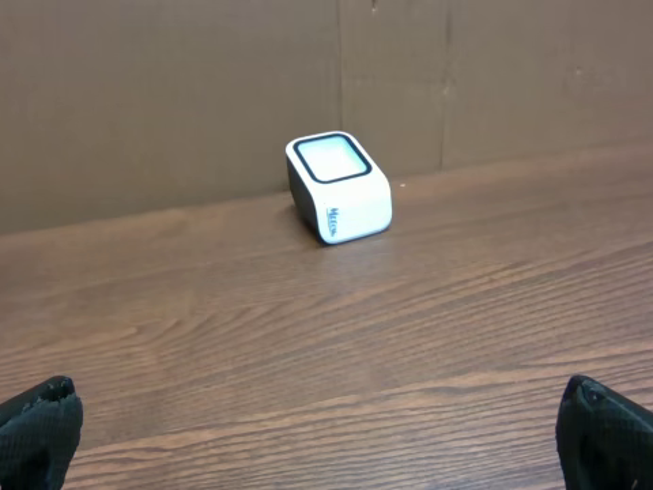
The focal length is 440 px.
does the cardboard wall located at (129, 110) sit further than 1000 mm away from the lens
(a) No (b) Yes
a
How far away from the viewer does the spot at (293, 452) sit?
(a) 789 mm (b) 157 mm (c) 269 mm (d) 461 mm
c
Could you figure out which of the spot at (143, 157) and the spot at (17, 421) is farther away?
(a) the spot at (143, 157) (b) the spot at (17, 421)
a
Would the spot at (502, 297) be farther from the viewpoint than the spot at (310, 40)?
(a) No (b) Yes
a
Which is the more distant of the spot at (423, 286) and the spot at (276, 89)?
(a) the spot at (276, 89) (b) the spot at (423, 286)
a
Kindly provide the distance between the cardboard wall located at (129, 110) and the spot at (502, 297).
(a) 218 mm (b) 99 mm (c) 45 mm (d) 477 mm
d
